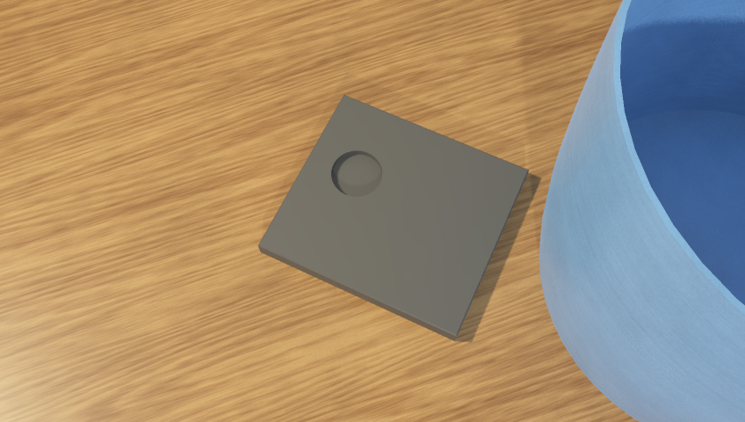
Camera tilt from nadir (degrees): 23
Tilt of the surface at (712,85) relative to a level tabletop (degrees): 82
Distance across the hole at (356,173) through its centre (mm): 21
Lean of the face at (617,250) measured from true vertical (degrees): 1
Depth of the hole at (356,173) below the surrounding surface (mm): 3
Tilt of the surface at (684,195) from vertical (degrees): 90
